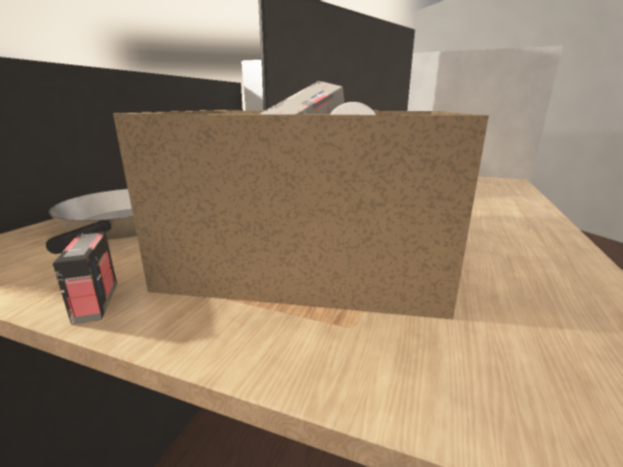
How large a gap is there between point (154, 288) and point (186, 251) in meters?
0.077

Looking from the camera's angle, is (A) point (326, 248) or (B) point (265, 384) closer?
(B) point (265, 384)

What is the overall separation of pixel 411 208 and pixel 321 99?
0.201 m

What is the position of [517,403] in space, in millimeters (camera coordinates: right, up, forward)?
(169, -139, 279)

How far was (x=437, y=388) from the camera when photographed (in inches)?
11.53

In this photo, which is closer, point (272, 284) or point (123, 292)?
point (272, 284)

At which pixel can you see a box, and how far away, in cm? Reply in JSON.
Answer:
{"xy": [86, 277], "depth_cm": 36.5}

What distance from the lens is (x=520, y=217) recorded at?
2.424ft

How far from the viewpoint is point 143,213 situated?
0.403m

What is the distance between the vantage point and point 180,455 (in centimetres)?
120.7

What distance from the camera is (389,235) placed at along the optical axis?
0.364 m

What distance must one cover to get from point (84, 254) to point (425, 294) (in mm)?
379

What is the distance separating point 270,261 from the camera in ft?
1.307

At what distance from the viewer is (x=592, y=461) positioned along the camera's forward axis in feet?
0.764

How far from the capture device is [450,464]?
231 millimetres

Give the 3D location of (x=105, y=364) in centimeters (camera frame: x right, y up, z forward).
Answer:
(-20.7, -13.2, 34.2)

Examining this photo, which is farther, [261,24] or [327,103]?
[261,24]

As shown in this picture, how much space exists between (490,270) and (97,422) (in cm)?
106.5
